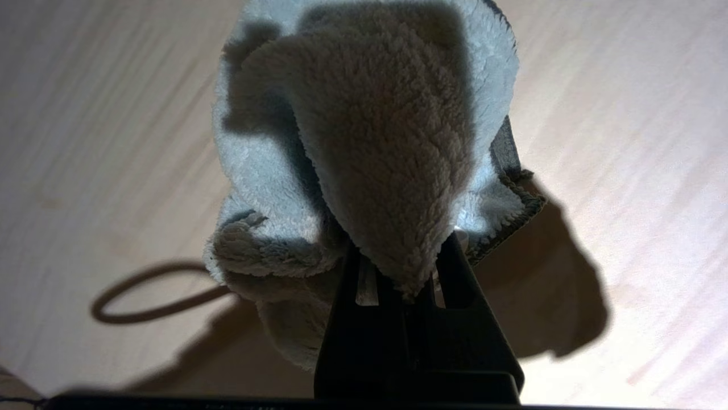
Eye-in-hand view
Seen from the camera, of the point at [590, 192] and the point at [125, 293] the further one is the point at [125, 293].
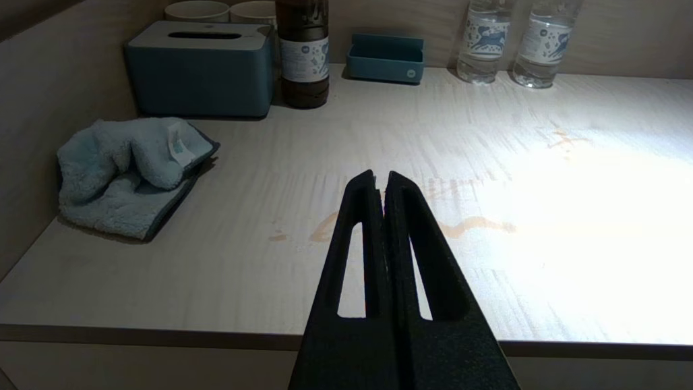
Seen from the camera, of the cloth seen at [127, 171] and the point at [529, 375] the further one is the cloth seen at [127, 171].
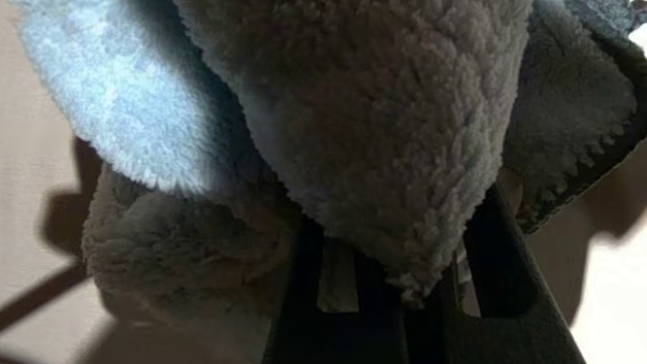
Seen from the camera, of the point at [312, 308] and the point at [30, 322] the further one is the point at [30, 322].
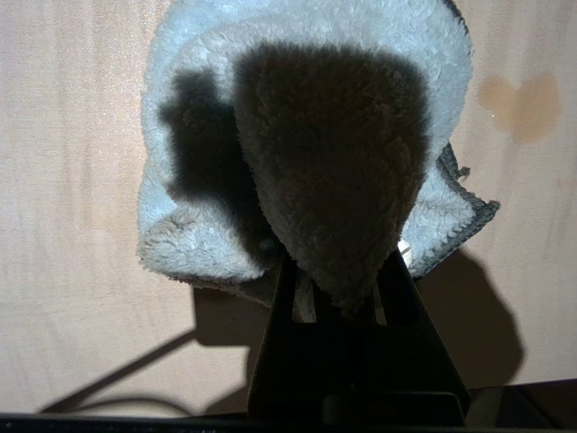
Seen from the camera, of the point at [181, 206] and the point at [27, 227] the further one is the point at [27, 227].
